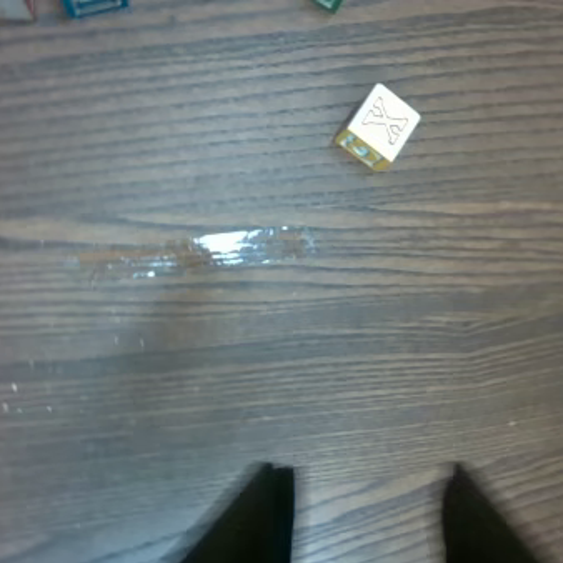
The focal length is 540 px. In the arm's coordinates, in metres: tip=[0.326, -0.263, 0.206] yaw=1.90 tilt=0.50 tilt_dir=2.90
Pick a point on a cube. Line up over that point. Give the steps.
Cube: pixel (382, 125)
Where the gripper would land: (235, 345)
Error right in the picture ≈ 0.071 m
Error up in the picture ≈ 0.118 m
Picture right, in the arm's axes = (cos(yaw), sin(yaw)) = (cos(1.90), sin(1.90)) = (-0.323, 0.946)
Picture up, in the arm's axes = (-sin(yaw), cos(yaw)) = (-0.946, -0.323)
Move = error right × picture right + error up × picture up = 0.071 × (-0.323, 0.946) + 0.118 × (-0.946, -0.323) = (-0.135, 0.029) m
New position = tip + move = (0.326, -0.263) + (-0.135, 0.029) = (0.191, -0.234) m
Length of the move = √((-0.135)² + 0.029²) = 0.138 m
Lined up already (within 0.02 m)? 0.138 ≥ 0.02, so no
